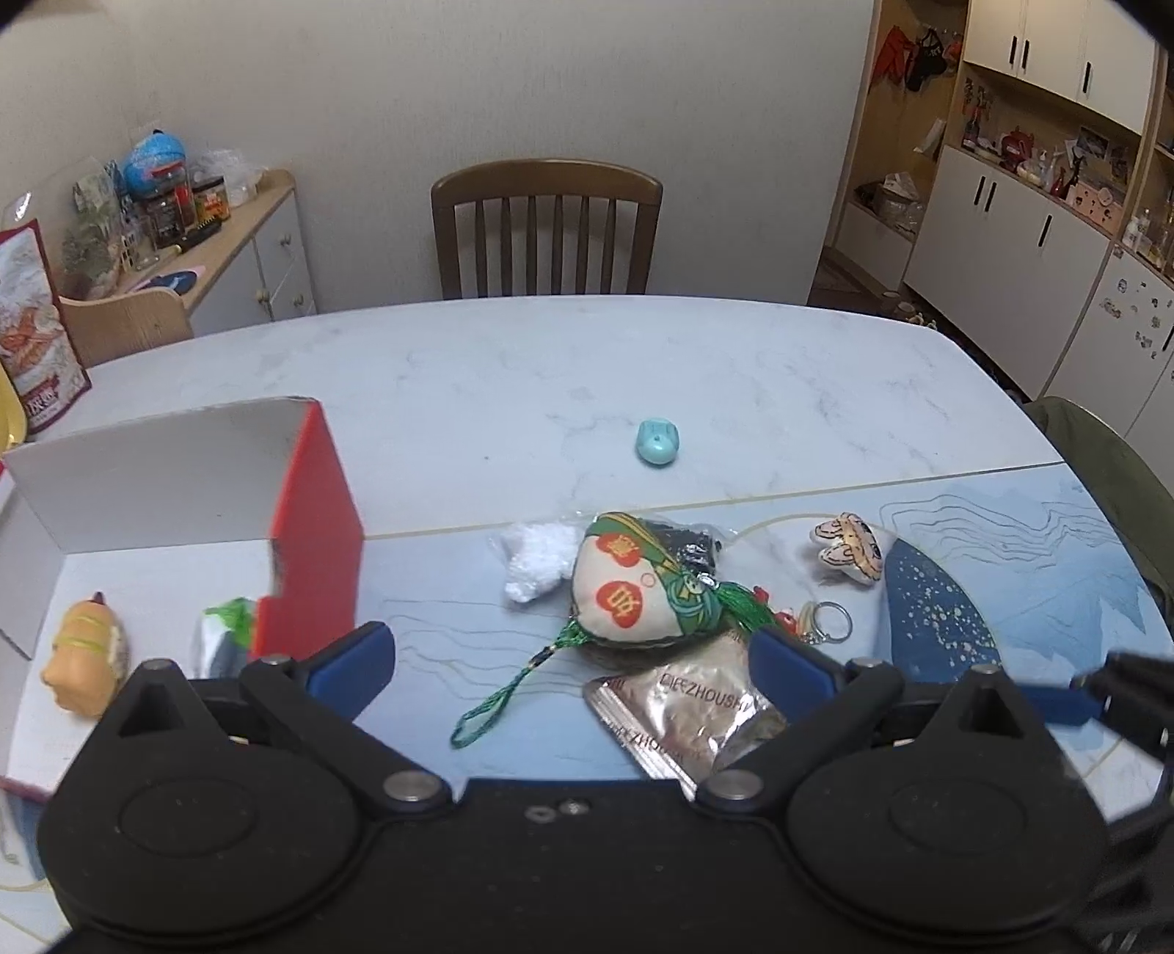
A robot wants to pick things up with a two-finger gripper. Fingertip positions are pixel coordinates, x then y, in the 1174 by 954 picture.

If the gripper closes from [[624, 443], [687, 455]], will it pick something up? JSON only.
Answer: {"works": true}

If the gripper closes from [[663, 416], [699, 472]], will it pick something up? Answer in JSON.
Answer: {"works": false, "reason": "slips"}

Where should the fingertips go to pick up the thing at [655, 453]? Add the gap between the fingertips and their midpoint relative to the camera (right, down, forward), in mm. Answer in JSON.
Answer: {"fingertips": [[622, 441], [689, 456]], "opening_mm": 50, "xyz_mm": [58, -38, 395]}

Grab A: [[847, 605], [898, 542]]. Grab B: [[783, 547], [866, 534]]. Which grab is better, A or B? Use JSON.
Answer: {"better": "B", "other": "slips"}

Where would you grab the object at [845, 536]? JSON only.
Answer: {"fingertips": [[795, 530], [886, 597]]}

